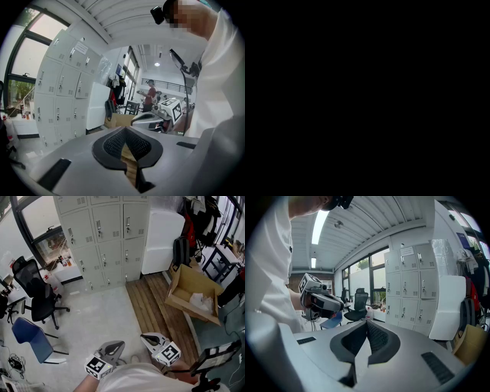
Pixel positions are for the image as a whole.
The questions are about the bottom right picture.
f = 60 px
Prompt: For this image, is the camera closer to the lockers at pixel [411, 291] or not, when compared with pixel [320, 264]? (yes/no)
Response: Yes

Prompt: Distance of pixel [401, 287] relative to pixel [369, 309]?
Response: 4.1 ft

Prompt: How far is pixel [363, 297] from where the picture was taken?
Response: 5.8 ft

